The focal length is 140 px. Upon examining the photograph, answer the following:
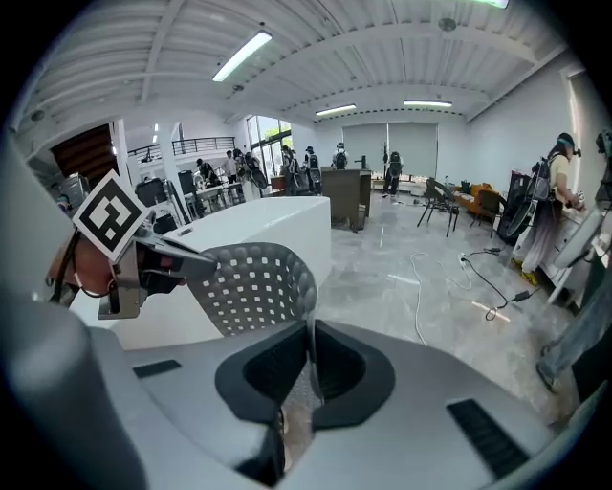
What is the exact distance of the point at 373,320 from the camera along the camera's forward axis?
0.721 m

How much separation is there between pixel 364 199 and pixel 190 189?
3.375 metres

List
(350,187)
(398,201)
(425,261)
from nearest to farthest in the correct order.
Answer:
(425,261) < (350,187) < (398,201)

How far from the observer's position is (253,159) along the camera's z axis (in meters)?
2.508

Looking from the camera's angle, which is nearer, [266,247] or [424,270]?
[266,247]

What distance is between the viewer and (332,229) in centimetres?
190.4

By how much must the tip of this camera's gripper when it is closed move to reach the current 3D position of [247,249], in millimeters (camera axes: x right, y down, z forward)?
(-92, -50, 107)

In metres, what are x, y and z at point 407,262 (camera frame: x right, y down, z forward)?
(0.849, 0.134, 1.116)

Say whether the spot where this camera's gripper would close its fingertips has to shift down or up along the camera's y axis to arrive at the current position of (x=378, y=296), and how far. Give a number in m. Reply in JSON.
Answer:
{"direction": "down", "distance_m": 0.265}

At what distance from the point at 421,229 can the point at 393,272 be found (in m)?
1.171

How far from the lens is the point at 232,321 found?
0.187 meters

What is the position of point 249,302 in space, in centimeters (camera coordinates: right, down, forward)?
(-8.9, 8.0, 19.1)

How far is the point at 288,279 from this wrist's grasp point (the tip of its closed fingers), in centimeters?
8.0

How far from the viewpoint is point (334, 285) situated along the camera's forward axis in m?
0.996

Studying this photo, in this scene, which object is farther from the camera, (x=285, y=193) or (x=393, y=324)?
(x=285, y=193)

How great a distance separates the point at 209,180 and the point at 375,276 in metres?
4.939

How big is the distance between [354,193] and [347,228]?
1.635 feet

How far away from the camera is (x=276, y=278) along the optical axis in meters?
0.189

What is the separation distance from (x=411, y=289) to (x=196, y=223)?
151.3 centimetres

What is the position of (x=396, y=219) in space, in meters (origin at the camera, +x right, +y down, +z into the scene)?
(1.365, -0.442, 2.074)

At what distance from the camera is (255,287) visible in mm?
191

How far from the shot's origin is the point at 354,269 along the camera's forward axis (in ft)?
3.700

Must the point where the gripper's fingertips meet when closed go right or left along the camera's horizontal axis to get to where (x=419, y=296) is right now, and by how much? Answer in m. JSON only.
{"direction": "right", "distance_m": 0.730}

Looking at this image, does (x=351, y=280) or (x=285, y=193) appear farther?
(x=285, y=193)

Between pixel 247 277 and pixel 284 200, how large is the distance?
966mm

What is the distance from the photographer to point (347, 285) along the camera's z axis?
98.4 cm

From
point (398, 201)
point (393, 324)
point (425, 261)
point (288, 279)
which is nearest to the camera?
point (288, 279)
